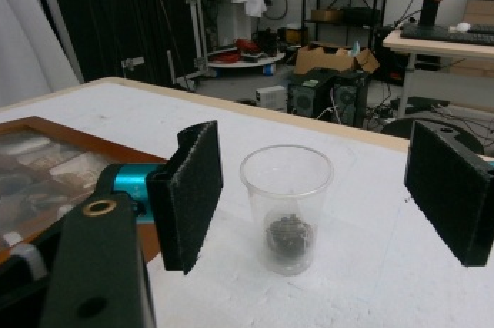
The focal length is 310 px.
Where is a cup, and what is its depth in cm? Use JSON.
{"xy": [286, 171], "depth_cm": 26.1}
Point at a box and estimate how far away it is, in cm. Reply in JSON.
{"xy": [324, 56], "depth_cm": 255.4}
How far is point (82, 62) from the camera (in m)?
1.735
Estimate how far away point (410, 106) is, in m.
2.283
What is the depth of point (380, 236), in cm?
30.3
